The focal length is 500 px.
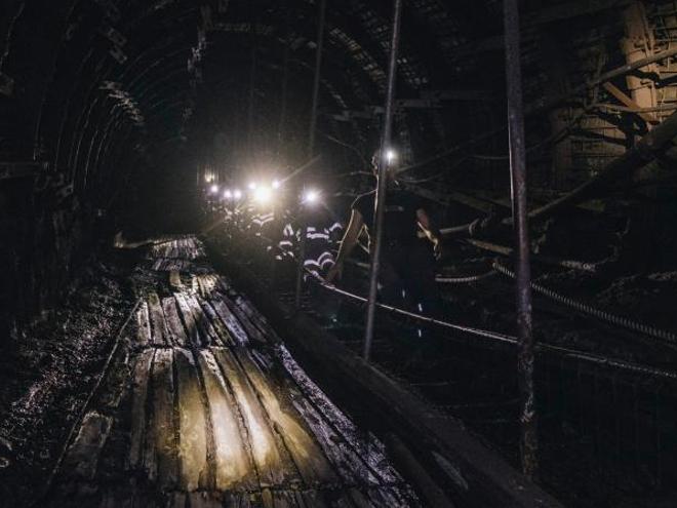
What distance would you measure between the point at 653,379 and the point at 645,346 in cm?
198

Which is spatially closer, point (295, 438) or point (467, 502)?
point (467, 502)

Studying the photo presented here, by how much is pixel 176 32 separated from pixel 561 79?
25.1 feet

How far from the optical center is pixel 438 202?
11450 millimetres

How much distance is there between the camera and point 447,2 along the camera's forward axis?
9.81 metres

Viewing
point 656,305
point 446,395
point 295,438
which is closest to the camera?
point 295,438

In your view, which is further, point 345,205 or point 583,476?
point 345,205

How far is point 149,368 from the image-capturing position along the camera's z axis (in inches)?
207

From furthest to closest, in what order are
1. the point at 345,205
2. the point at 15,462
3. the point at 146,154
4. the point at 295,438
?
the point at 146,154 > the point at 345,205 > the point at 295,438 > the point at 15,462

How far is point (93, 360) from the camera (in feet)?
18.3

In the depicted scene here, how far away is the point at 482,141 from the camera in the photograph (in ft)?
33.1

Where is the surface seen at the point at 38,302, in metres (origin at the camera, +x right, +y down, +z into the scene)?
(-3.68, 0.59, 5.93)

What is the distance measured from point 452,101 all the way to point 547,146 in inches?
110

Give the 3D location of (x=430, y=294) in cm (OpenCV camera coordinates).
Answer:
(119, 52, 667)

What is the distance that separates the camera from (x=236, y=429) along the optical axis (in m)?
3.92

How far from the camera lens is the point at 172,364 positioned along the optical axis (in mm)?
5432

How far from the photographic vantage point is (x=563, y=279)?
7.29 meters

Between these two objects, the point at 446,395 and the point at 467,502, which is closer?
the point at 467,502

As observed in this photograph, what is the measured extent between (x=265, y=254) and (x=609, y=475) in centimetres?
1039

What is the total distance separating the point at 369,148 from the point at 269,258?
5.27 metres

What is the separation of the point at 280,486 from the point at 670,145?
6530mm

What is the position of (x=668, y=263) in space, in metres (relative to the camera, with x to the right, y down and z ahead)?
(4.47, 0.13, 7.20)

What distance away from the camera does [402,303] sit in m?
7.06
